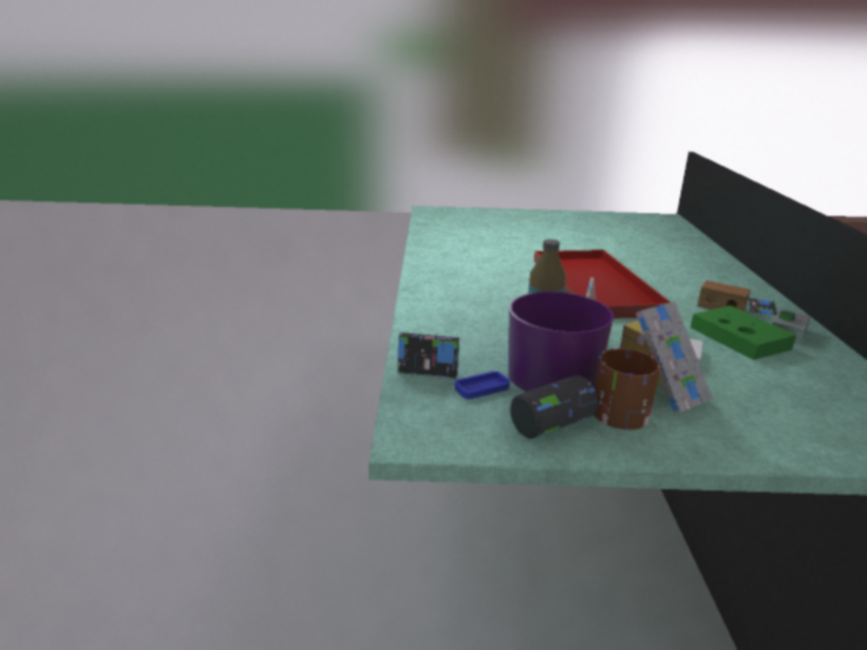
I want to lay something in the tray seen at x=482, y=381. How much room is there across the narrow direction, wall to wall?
36 mm
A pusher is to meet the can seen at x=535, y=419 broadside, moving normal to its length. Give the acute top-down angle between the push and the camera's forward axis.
33 deg
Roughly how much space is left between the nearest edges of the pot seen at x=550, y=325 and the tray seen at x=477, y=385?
11 mm
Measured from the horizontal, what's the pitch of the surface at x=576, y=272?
0 deg
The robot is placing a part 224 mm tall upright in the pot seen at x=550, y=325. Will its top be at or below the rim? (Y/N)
N
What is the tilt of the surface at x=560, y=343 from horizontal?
87 deg
